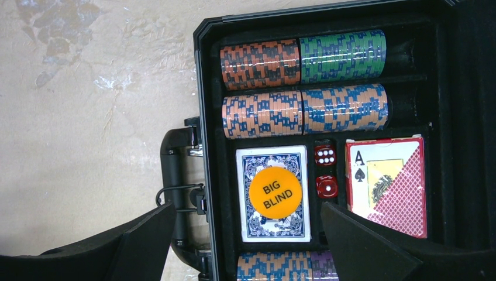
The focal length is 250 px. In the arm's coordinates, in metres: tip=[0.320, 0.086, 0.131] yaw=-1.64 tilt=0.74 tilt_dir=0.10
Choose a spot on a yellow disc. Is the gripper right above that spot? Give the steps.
Yellow disc: at (274, 187)
Where the gripper would land: (263, 181)
Error right in the image ≈ 0.010 m
Error up in the image ≈ -0.004 m
Image right, in the arm's axes = (cos(yaw), sin(yaw)) = (cos(-1.64), sin(-1.64)) = (-0.069, -0.998)
Image up, in the arm's axes = (-sin(yaw), cos(yaw)) = (0.998, -0.069)
Move = error right * image right + error up * image up = 0.010 * (-0.069, -0.998) + (-0.004) * (0.998, -0.069) = (-0.005, -0.010) m
Target = tip + move = (0.320, 0.086) + (-0.005, -0.010) = (0.315, 0.076) m
Length of the move = sqrt((-0.005)^2 + (-0.010)^2) = 0.011 m
Lined up (within 0.02 m)? 0.011 < 0.02, so yes
